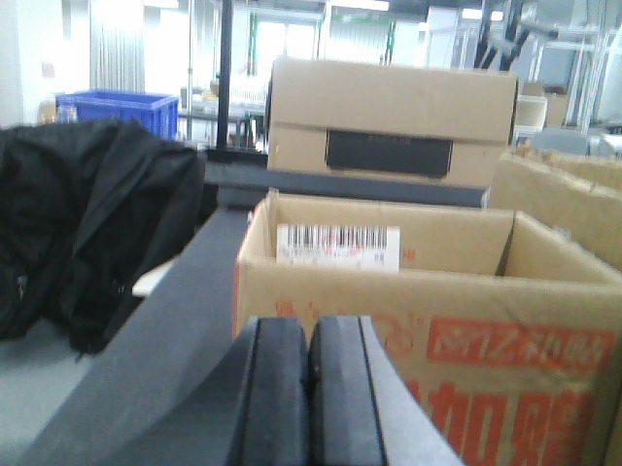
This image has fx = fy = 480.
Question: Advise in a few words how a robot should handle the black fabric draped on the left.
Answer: Pinch a fold and lift gently

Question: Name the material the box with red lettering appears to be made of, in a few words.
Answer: Brown cardboard

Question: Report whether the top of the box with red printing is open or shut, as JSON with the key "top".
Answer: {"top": "open"}

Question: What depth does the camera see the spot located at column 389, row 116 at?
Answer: about 95.6 cm

